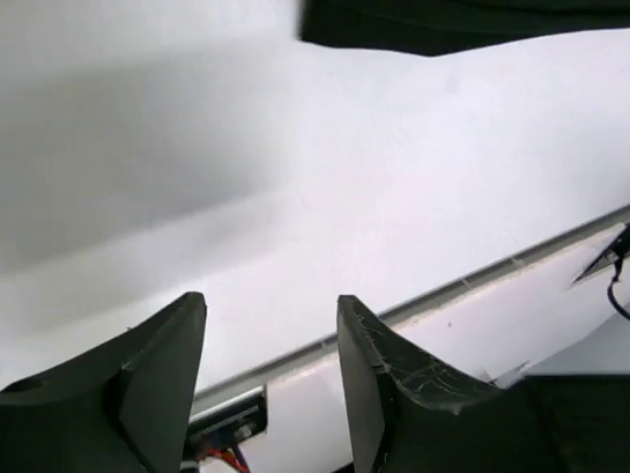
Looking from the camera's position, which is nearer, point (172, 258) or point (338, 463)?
point (172, 258)

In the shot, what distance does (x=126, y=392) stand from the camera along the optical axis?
0.076 meters

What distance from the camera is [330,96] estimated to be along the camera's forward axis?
0.165 metres

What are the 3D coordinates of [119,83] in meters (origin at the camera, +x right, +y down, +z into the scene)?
(-0.054, -0.042, 0.123)

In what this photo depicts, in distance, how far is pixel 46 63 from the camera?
11.0 cm

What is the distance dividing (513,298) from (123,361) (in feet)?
1.594

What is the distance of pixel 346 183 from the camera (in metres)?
0.209

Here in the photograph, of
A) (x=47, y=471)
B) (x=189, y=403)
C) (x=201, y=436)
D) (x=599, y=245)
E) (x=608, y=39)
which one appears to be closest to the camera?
(x=47, y=471)

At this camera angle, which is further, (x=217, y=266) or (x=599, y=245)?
(x=599, y=245)

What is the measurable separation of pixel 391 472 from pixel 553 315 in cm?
70.5

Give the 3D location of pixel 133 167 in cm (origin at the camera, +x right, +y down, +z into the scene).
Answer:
(-5.9, -2.3, 14.5)

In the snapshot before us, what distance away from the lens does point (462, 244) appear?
32.9 cm

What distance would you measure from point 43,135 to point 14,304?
0.078 meters

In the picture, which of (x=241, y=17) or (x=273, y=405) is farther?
(x=273, y=405)

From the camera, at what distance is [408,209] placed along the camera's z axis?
0.836ft

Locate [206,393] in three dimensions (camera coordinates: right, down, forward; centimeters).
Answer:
(-7.7, 11.2, 31.4)

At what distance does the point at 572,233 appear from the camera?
1.439 ft

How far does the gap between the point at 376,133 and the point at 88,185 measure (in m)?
0.114

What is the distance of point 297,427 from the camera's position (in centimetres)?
48.2

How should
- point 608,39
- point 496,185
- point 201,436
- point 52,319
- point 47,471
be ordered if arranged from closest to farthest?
point 47,471 → point 52,319 → point 608,39 → point 496,185 → point 201,436

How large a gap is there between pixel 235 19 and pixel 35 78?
55 mm

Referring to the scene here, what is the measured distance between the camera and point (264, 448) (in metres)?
0.482

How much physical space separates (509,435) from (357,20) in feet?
0.424
